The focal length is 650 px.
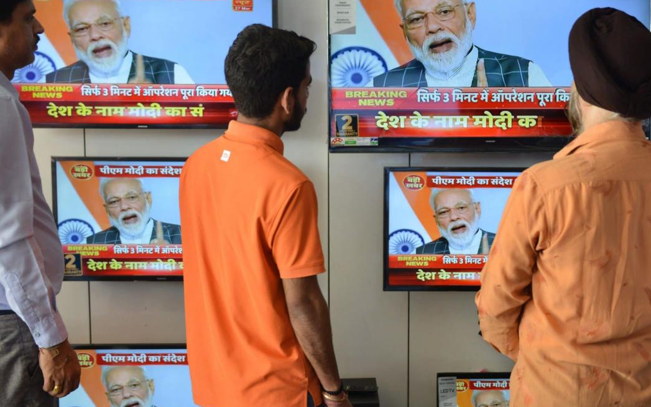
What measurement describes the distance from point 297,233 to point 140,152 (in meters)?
1.52

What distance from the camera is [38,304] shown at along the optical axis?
59.3 inches

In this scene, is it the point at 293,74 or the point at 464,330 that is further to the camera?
the point at 464,330

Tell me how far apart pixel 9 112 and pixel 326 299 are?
64.7 inches

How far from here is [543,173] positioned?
4.31 feet

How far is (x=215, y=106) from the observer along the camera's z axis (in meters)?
2.63

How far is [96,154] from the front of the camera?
2757mm

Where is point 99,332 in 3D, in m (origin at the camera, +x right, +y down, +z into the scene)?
(-0.99, 0.57, 2.82)

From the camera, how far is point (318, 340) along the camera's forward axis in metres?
1.54

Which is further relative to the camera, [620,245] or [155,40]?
[155,40]

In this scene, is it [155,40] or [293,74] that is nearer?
[293,74]

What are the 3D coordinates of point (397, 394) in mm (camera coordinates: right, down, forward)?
(321, 848, 2895)

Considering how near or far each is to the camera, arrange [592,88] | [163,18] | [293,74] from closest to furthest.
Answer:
[592,88]
[293,74]
[163,18]

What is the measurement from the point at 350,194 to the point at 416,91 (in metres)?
0.52

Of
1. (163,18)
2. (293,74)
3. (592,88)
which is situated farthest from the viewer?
(163,18)

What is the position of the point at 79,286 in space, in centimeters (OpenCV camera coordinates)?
(-107, 36, 281)

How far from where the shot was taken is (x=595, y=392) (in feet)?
4.46

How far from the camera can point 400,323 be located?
2870mm

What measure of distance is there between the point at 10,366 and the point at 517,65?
2.11 metres

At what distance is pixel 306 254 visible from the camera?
4.79 ft

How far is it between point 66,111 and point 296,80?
140 cm

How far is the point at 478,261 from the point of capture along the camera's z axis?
8.90 ft

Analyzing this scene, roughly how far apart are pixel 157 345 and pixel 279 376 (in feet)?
4.39
